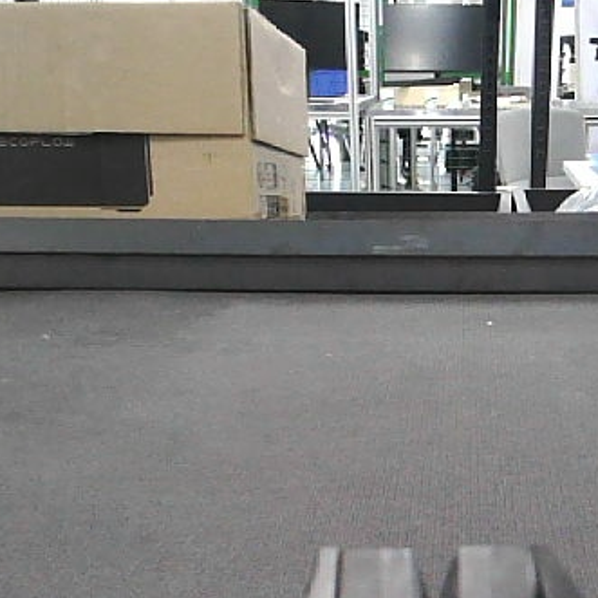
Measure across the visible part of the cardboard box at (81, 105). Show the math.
True size ≈ 20.8 cm
Edges: (81, 4), (81, 215)
Apparent size = 215 - 4 = 211 px
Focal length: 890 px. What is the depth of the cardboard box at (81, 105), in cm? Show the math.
Distance = focal length · true size / apparent size = 890 · 20.8 / 211 = 87.7 cm
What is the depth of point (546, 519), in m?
0.468
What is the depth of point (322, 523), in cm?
46.6
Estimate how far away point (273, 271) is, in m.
0.932
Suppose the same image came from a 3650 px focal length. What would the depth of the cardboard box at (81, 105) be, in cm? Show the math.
Distance = focal length · true size / apparent size = 3650 · 20.8 / 211 = 359.8 cm
